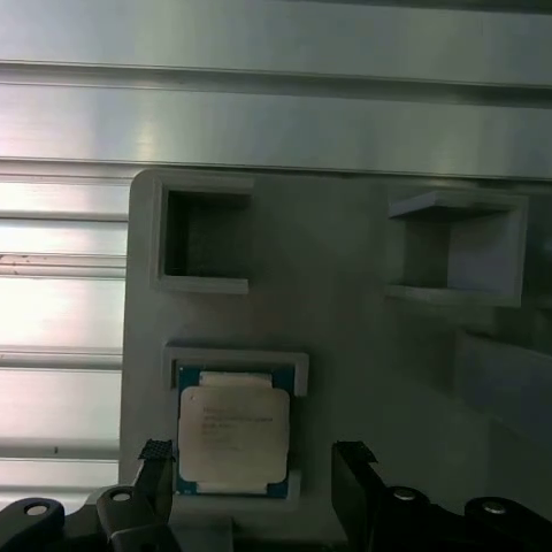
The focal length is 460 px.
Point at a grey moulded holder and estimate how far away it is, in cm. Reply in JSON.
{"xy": [201, 236], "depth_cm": 18.8}
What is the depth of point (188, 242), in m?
0.19
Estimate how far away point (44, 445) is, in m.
0.20
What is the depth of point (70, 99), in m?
0.19
